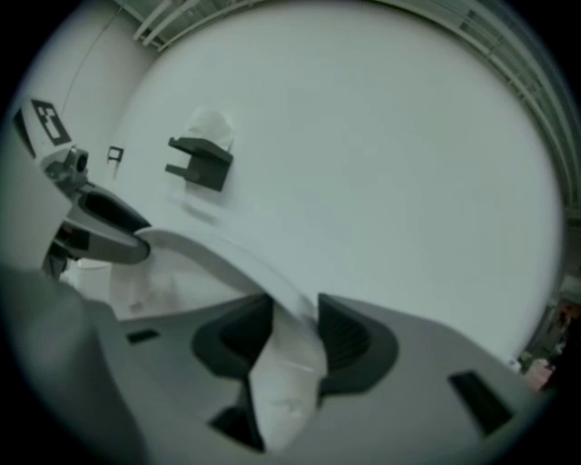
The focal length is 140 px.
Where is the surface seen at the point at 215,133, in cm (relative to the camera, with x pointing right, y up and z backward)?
(-19.5, 23.7, -27.3)

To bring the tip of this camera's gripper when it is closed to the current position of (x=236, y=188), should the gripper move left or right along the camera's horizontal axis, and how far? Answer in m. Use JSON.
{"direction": "left", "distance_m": 0.134}

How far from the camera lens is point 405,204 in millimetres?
246

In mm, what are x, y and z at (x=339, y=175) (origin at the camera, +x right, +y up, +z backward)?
(96, 110, -270)

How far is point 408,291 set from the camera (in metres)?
0.25

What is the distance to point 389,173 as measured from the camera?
248mm

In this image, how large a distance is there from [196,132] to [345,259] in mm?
451

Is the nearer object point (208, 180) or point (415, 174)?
point (415, 174)

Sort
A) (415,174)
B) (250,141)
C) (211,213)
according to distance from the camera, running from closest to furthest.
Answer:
(415,174) < (250,141) < (211,213)

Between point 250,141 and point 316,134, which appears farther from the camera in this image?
point 250,141

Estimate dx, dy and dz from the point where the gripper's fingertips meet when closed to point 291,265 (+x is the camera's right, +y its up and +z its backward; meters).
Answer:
(0.003, -0.032, -0.196)

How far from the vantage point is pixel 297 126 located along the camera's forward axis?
0.908ft

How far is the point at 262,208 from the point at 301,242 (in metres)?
0.12

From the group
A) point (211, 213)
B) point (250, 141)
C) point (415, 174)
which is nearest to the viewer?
point (415, 174)

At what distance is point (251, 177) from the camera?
30.6 cm

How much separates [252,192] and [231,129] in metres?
0.20

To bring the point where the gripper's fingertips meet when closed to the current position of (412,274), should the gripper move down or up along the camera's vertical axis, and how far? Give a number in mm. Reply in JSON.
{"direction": "down", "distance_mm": 56}

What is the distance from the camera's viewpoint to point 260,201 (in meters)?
0.30

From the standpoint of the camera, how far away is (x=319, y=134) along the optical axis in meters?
0.27

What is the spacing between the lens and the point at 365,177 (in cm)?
25.9

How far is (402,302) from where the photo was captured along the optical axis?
10.16 inches

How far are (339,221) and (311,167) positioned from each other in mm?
130

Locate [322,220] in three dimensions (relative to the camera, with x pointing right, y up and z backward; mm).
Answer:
(61, 16, -283)

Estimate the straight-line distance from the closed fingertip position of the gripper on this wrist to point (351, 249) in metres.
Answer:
0.21

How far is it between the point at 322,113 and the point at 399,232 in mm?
326

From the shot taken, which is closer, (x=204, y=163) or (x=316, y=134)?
(x=316, y=134)

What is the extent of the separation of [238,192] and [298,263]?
22.2cm
